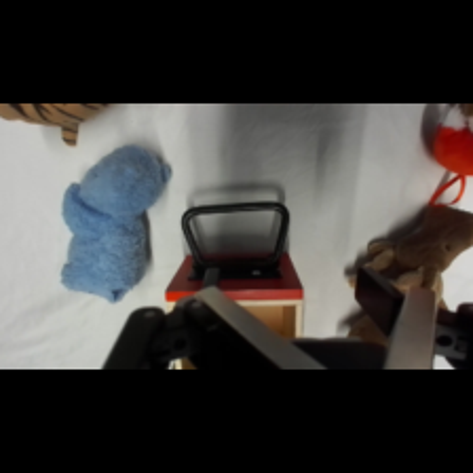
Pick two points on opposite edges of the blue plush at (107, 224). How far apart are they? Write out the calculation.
True size ≈ 13.7 cm
Opposite edges: (89, 292), (128, 146)
Apparent size = √((128 − 89)² + (292 − 146)²) = 151 px
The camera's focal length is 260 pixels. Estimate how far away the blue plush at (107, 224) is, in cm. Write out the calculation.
Depth = focal length × true size ÷ apparent size = 260 × 13.7 ÷ 151 = 23.6 cm
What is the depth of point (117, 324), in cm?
34.3
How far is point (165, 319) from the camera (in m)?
0.10
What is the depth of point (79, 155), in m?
0.26
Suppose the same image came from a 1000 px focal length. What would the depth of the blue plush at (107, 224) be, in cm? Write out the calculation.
Depth = focal length × true size ÷ apparent size = 1000 × 13.7 ÷ 151 = 90.7 cm
